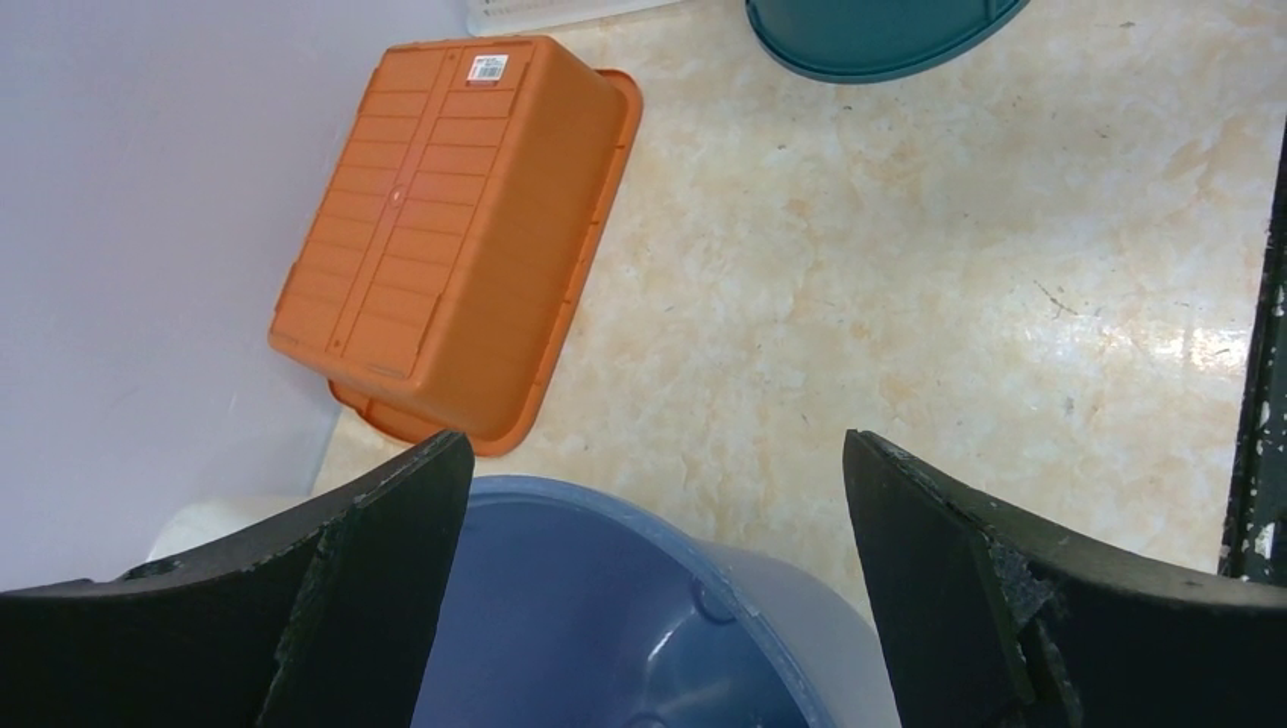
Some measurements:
| the smooth teal container at x=846, y=41 range from camera | 49.4 cm |
| the orange bin major axis length | 38.3 cm |
| estimated 3D distance, the smooth teal container at x=846, y=41 to the orange bin at x=436, y=281 | 36.3 cm |
